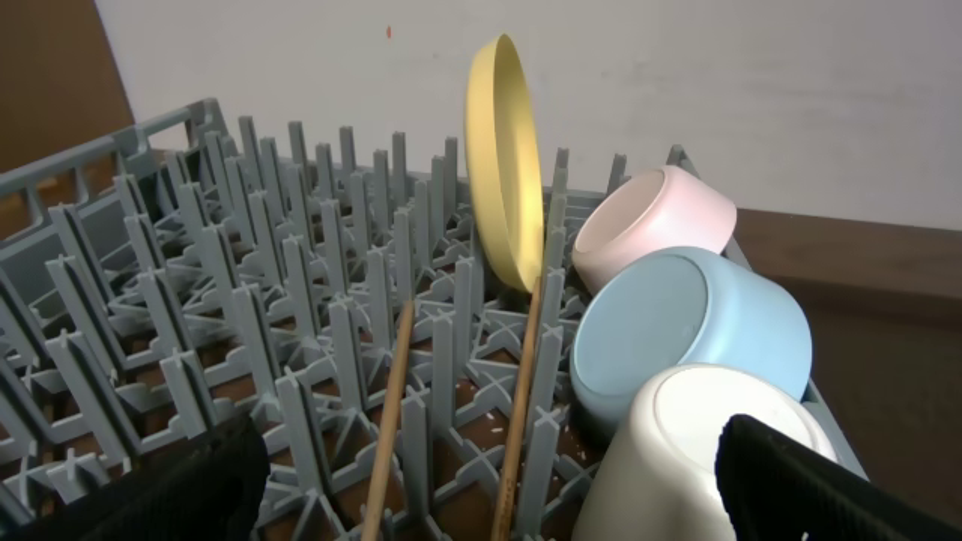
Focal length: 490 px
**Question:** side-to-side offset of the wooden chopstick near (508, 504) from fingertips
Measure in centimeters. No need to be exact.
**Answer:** 1 centimeter to the right

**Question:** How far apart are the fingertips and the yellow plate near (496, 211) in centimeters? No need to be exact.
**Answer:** around 20 centimeters

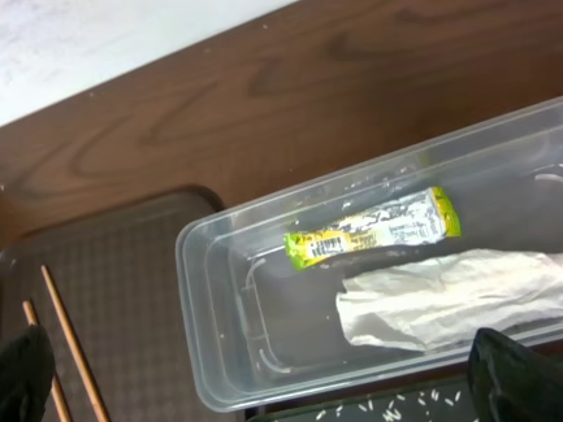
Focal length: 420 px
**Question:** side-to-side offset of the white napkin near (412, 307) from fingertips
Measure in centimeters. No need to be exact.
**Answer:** 12 centimeters to the right

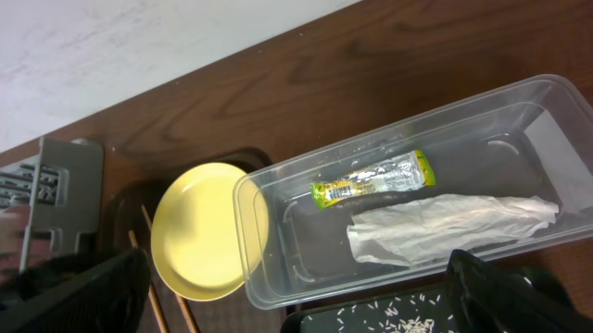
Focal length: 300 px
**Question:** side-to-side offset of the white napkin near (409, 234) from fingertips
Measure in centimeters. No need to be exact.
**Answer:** 12 centimeters to the right

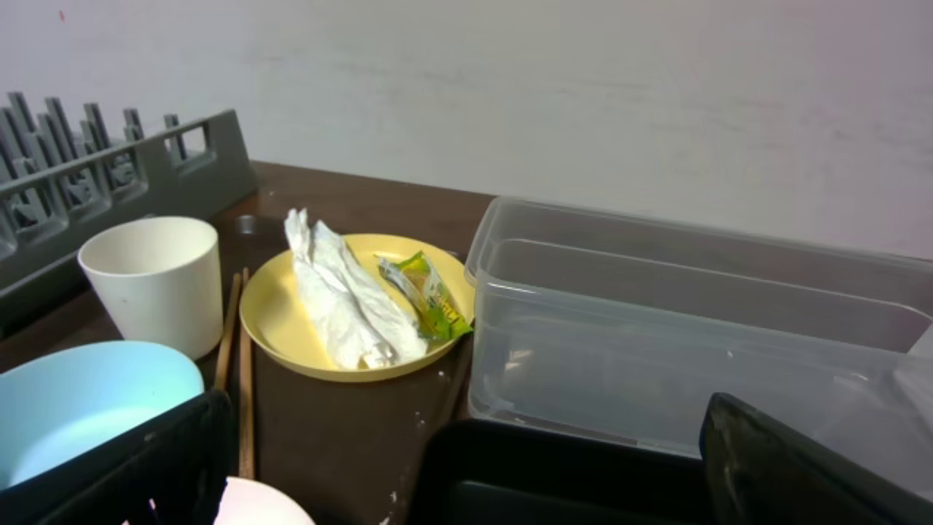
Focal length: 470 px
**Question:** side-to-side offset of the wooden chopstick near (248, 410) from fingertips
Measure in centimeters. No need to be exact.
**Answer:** 13 centimeters to the left

